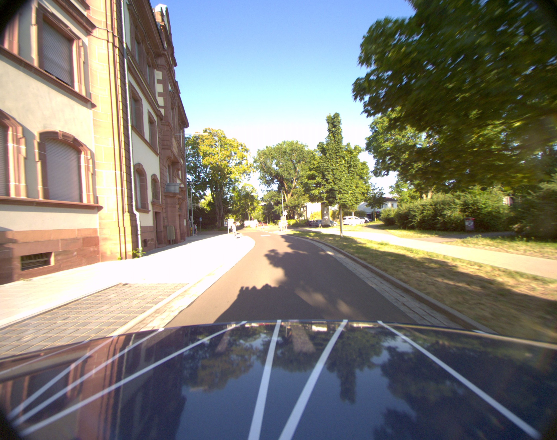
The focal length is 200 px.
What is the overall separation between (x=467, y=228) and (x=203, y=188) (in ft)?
136

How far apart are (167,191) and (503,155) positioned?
59.1 feet

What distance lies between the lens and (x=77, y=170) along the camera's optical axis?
774 cm

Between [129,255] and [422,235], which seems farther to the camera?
[422,235]

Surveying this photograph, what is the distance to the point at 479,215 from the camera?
10.9 m

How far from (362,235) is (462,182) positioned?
1322cm

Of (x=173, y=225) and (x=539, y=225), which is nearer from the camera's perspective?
(x=539, y=225)

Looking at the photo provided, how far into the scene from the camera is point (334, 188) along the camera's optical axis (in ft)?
42.1

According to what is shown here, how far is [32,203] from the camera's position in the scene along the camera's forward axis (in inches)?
242

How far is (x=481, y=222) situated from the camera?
36.4 ft

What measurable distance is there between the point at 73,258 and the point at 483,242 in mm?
16898

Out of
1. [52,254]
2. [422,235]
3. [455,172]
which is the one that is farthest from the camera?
[422,235]

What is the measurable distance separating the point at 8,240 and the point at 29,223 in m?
0.69

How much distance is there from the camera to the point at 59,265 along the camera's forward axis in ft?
22.1

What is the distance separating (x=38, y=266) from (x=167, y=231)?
8329 millimetres

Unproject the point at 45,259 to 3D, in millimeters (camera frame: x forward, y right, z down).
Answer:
(6556, -7862, 1239)

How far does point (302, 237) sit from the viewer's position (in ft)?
61.2

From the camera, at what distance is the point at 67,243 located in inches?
277

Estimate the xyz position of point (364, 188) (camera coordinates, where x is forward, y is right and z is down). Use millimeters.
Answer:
(21584, 9394, -3669)

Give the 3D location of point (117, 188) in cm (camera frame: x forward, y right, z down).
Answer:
(862, -716, -146)

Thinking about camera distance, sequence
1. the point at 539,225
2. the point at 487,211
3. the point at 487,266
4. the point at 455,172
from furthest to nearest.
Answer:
the point at 487,211
the point at 539,225
the point at 487,266
the point at 455,172

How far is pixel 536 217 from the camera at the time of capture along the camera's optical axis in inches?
294

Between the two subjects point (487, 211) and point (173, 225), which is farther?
point (173, 225)
